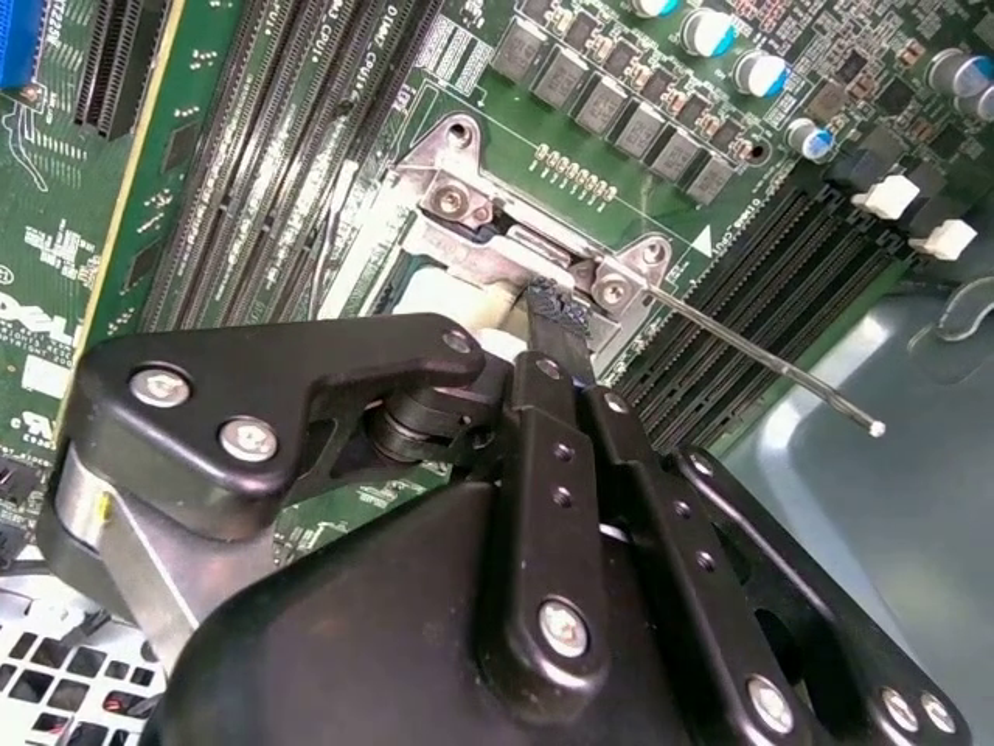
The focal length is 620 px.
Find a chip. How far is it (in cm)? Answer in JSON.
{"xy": [564, 73], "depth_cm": 12.5}
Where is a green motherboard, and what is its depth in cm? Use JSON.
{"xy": [202, 159], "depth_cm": 13.6}
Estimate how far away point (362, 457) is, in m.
0.11
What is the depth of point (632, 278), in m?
0.15
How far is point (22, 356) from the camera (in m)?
0.17
